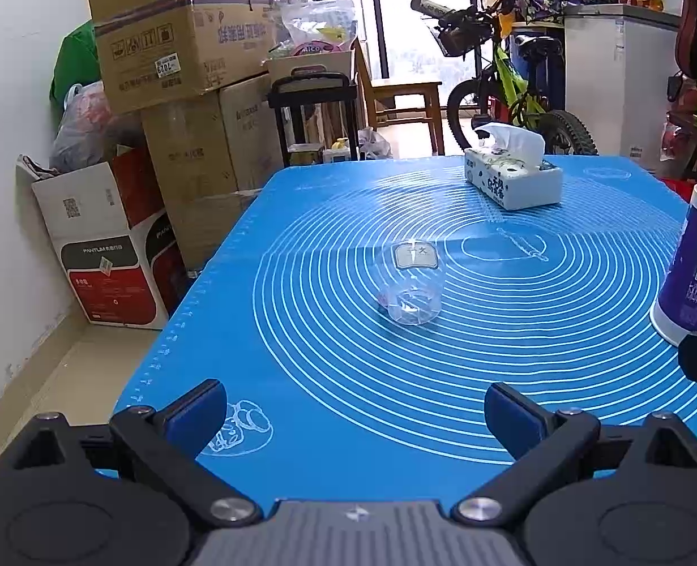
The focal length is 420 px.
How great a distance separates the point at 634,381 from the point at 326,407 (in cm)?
22.0

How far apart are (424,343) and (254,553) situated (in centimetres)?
27.5

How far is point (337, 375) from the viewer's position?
29.9 centimetres

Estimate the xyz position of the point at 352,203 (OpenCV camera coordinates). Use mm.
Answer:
(5, -106, 559)

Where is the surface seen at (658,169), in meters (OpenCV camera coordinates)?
(1.047, -0.389, 1.110)

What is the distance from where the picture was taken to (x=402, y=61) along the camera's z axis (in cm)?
267.3

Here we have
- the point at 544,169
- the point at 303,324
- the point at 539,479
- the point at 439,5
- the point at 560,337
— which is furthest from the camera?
the point at 439,5

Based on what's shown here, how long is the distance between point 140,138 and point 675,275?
1089 mm

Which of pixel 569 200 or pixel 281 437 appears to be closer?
pixel 281 437

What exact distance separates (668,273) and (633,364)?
0.270 ft

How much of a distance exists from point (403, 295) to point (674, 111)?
1.37 meters

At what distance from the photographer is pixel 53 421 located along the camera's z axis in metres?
0.08

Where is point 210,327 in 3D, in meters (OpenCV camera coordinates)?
(-0.124, 0.040, 0.365)

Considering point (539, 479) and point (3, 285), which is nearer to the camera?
point (539, 479)

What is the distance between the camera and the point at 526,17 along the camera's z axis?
5.130 feet

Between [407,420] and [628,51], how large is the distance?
57.16 inches

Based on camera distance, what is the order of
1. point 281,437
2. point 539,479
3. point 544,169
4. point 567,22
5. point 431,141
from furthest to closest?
1. point 431,141
2. point 567,22
3. point 544,169
4. point 281,437
5. point 539,479

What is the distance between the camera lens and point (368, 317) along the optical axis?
1.153ft

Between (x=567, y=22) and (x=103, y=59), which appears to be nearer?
(x=103, y=59)

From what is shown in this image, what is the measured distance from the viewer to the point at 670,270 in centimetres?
26.3

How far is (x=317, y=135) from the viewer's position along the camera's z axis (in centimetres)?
149.8

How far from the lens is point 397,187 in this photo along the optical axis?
1.924ft

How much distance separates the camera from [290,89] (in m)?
0.84
